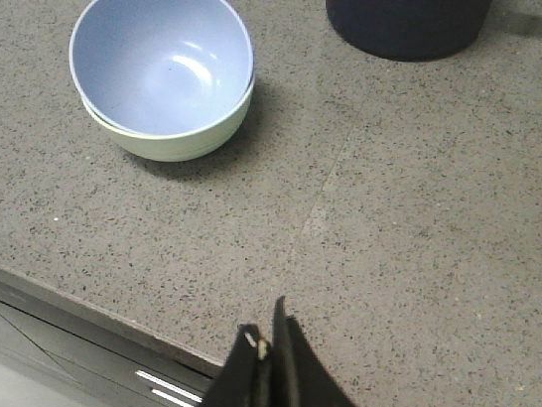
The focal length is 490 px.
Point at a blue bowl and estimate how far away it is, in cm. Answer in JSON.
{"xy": [161, 67], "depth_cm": 40.9}
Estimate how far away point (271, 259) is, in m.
0.35
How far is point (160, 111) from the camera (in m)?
0.40
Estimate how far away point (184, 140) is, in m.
0.35
